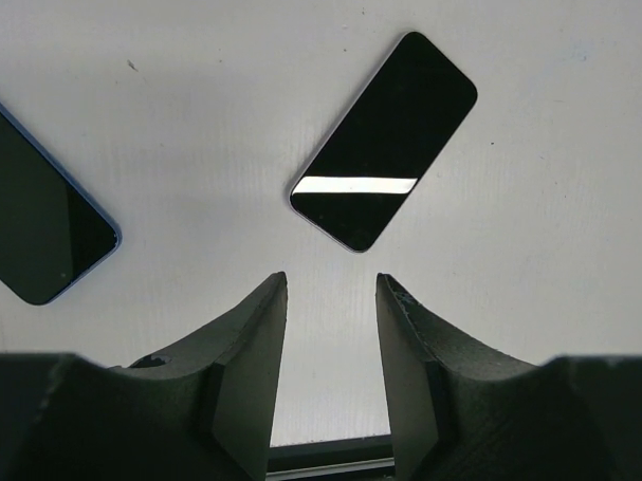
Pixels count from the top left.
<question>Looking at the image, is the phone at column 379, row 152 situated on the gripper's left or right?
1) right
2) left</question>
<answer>1</answer>
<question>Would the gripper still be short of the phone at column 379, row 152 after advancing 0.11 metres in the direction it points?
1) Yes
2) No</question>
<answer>1</answer>
